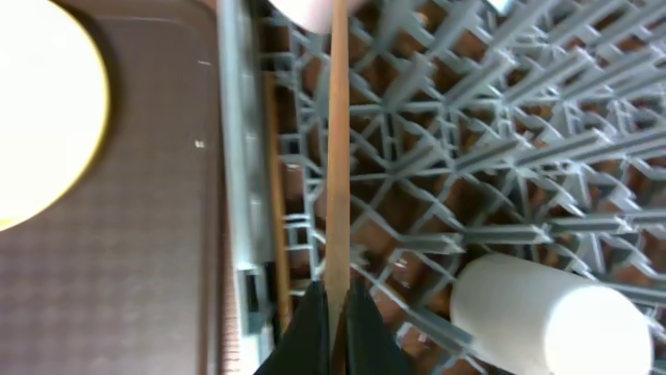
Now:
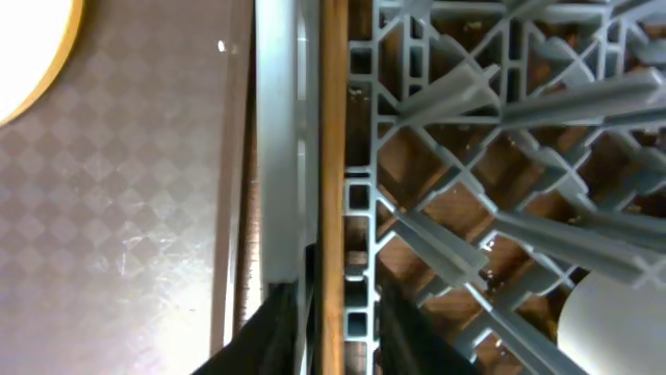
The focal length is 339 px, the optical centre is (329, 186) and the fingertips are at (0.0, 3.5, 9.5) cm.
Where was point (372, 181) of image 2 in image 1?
[308, 224]
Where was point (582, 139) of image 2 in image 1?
[444, 181]
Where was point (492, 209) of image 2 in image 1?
[395, 235]
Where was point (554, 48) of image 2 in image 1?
[412, 127]
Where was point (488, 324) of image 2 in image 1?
[407, 319]
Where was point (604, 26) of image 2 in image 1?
[440, 113]
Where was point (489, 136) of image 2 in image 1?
[383, 186]
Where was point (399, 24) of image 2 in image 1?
[315, 122]
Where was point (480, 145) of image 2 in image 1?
[378, 192]
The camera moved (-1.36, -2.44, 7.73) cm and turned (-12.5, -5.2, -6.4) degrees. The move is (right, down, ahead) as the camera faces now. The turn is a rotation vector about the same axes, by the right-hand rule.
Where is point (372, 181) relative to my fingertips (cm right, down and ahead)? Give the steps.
Same point in image 1: (308, 224)
Lens distortion: small
Corrected for the turn = (308, 224) rotated by (12.5, 5.2, 6.4) degrees = (339, 149)
Disparity in x = 339 − 372 = -33 px
Pixels from centre = 339 − 329 = 10 px
Depth = (focal length × move right − pixels from centre × move ahead) / disparity = (339 × (-1.36) − 10 × 7.73) / (-33) = (-461.04 − 77.3) / (-33) = -538.34 / (-33) = 16.3 cm
Right of the camera = (x − centre x) × depth / focal length = (372 − 329) × 16.3 / 339 = 2.1 cm
Down from the camera = (y − centre y) × depth / focal length = (181 − 186) × 16.3 / 339 = -0.2 cm
Offset = (right, down, depth) − fingertips = (2.1, -0.2, 16.3) − (0.0, 3.5, 9.5) = (2.1, -3.7, 6.8) cm
Is that point where the fingertips would close? no
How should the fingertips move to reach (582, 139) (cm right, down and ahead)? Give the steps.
Same point in image 1: (444, 181)
Lens distortion: small
Corrected for the turn = (444, 181) rotated by (12.5, 5.2, 6.4) degrees = (487, 120)
Disparity in x = 487 − 582 = -95 px
Pixels from centre = 487 − 329 = 158 px
Depth = (focal length × move right − pixels from centre × move ahead) / disparity = (339 × (-1.36) − 158 × 7.73) / (-95) = (-461.04 − 1221.34) / (-95) = -1682.38 / (-95) = 17.7 cm
Right of the camera ≈ 13.4 cm
Down from the camera ≈ -2.5 cm
Offset = (right, down, depth) − fingertips = (13.4, -2.5, 17.7) − (0.0, 3.5, 9.5) = (13.4, -6.0, 8.2) cm
Is that point where the fingertips would close? no
